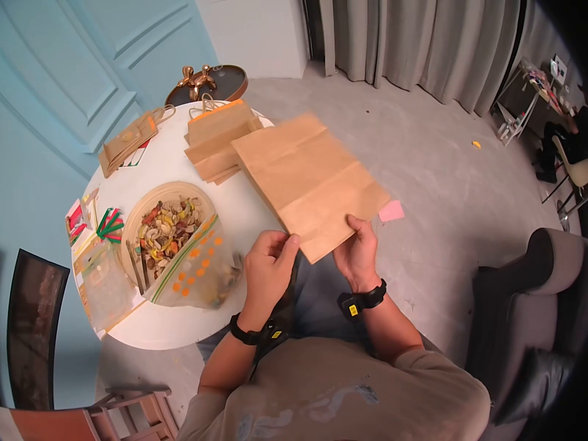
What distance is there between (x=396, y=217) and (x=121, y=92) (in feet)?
5.15

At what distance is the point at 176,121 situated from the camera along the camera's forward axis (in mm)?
722

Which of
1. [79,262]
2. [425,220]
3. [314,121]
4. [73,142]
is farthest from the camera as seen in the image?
[425,220]

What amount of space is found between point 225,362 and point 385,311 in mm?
321

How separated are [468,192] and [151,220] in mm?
1797

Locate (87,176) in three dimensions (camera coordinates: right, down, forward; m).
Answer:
(-0.975, -0.210, 0.721)

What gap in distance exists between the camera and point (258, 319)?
35.3 centimetres

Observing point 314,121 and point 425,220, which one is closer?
point 314,121

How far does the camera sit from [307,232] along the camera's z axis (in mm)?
387

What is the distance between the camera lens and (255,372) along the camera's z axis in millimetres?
419

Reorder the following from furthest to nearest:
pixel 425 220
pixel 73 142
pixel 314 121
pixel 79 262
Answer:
1. pixel 425 220
2. pixel 73 142
3. pixel 79 262
4. pixel 314 121

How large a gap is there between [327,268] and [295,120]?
359 mm

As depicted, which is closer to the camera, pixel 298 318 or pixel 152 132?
pixel 298 318

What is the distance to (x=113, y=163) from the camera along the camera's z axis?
654 mm

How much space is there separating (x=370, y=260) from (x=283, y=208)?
18.1cm

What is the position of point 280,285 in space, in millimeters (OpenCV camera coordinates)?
(-20, 105, 355)

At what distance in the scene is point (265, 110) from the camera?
1597mm

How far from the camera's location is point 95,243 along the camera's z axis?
1.777 ft

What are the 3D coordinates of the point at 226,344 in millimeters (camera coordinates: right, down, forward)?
(-116, 229, 355)

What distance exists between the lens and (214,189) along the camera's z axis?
57.8cm

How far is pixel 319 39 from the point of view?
1.53 metres

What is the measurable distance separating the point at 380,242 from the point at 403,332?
76.2 centimetres
